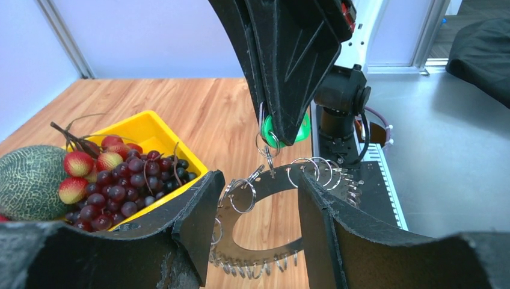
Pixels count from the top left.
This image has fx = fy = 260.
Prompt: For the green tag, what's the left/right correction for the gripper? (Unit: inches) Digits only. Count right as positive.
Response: 1.2

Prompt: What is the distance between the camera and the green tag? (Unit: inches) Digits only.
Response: 6.7

